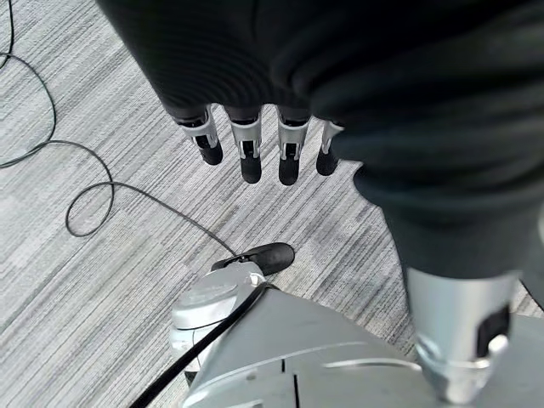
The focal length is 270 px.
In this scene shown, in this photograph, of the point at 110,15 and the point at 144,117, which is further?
the point at 144,117

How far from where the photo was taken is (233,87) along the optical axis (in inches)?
3.26

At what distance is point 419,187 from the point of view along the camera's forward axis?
63 millimetres

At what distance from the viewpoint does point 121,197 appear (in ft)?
1.81

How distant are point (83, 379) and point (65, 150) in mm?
463

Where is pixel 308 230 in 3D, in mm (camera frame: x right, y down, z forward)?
(63, 25, 549)

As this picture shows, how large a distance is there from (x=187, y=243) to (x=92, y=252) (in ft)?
0.62

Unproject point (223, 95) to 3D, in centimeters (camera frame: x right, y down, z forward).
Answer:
(-1.8, -4.0, 8.7)

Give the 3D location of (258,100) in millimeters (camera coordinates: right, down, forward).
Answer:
(-6, -40, 90)

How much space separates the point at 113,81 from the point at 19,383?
2.105 ft

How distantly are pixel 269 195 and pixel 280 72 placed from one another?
0.49 m

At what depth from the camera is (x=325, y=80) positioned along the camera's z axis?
0.06 metres

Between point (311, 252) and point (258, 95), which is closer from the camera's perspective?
point (258, 95)

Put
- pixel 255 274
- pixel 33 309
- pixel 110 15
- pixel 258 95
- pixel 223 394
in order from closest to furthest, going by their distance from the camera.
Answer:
pixel 110 15, pixel 258 95, pixel 223 394, pixel 255 274, pixel 33 309

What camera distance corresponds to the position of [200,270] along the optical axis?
1.753 ft

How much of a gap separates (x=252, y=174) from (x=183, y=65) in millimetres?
138

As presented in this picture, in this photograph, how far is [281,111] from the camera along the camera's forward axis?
0.461 feet

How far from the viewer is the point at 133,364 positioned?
0.51 metres

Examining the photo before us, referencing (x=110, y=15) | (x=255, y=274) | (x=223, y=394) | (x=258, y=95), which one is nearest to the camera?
(x=110, y=15)

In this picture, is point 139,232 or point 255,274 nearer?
point 255,274

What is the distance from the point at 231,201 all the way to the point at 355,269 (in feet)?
0.95

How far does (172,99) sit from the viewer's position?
0.313 ft

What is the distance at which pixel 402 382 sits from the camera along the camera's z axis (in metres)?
0.13
